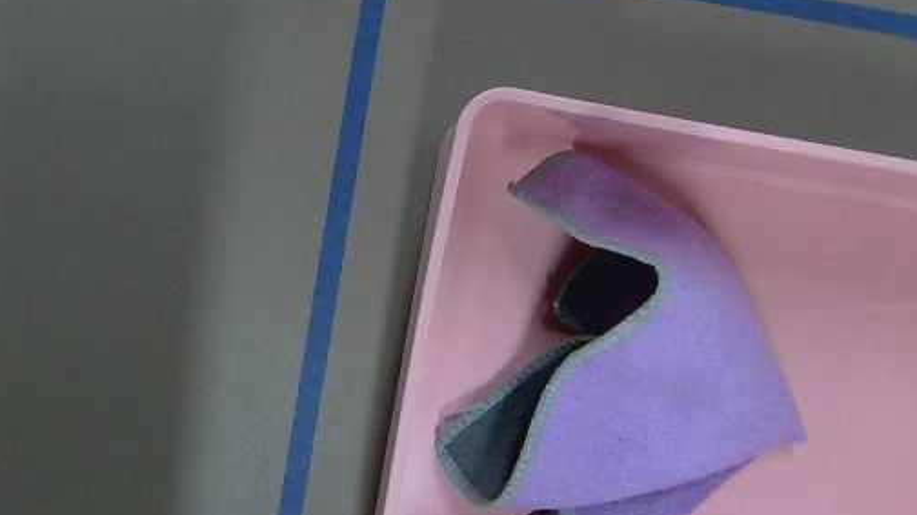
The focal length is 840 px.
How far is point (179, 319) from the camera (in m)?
0.357
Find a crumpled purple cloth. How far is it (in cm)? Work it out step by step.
Position in the image: (663, 370)
Endpoints: (445, 472), (727, 258)
Span in the image = sqrt((727 - 445)^2 + (472 - 258)^2) = 354 px
True span ≈ 14.3 cm
Depth = focal length * true span / span in the image = 840 * 14.3 / 354 = 33.9 cm
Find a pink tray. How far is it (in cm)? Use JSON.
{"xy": [417, 350], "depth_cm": 26.9}
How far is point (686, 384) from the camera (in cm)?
31.4
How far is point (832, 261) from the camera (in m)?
0.368
